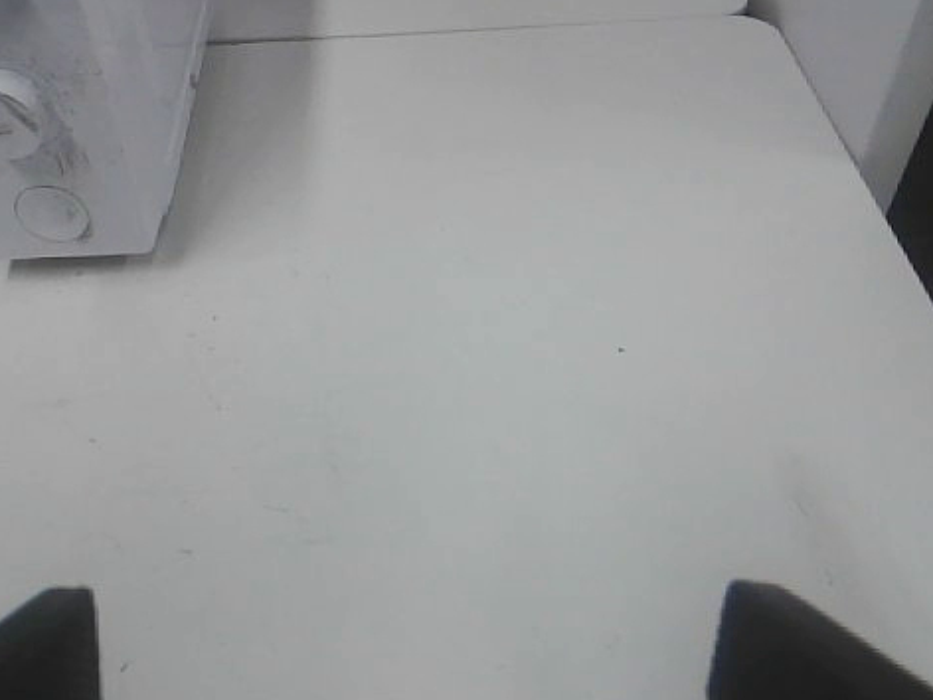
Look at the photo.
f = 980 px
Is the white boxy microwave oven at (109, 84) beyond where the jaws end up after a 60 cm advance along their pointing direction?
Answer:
no
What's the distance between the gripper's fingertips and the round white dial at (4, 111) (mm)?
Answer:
401
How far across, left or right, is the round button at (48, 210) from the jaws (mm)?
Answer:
left 172
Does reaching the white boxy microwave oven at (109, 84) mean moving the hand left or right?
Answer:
left
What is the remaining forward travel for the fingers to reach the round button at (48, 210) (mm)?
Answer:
407
